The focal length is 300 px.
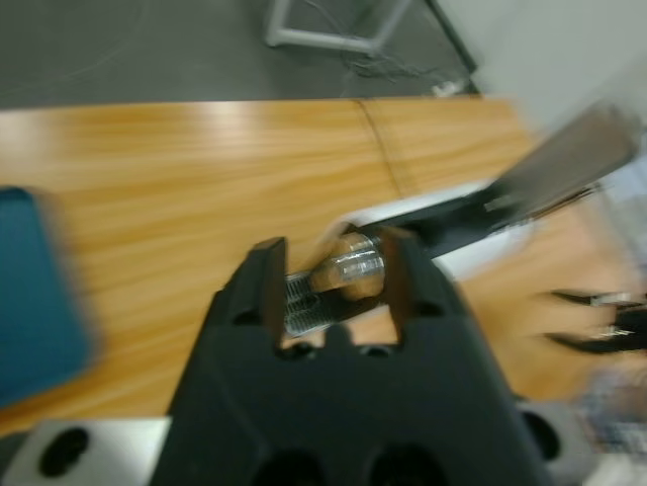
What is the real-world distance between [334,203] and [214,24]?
5.115 ft

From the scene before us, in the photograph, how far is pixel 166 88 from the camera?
126.4 cm

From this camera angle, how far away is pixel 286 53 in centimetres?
162.1

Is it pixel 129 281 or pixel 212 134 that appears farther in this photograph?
pixel 212 134

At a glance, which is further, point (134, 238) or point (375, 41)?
point (375, 41)

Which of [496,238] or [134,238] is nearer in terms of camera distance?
[496,238]

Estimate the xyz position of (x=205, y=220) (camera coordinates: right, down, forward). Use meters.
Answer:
(-0.176, -0.060, 0.424)

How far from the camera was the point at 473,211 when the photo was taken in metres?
0.312

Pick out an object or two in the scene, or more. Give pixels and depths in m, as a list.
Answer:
- drip tray (312, 299): 0.418 m

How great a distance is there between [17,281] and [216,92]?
1316 mm

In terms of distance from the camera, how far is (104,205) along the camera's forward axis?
0.380 m

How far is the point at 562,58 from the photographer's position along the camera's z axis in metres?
1.774

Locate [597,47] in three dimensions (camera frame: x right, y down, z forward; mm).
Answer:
(1503, -1210, 1612)

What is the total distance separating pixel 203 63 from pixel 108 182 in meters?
1.316

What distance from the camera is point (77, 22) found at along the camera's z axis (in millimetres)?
1190

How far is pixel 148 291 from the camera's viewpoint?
1.213 feet

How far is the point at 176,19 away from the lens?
4.572ft

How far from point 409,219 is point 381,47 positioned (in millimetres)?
2227
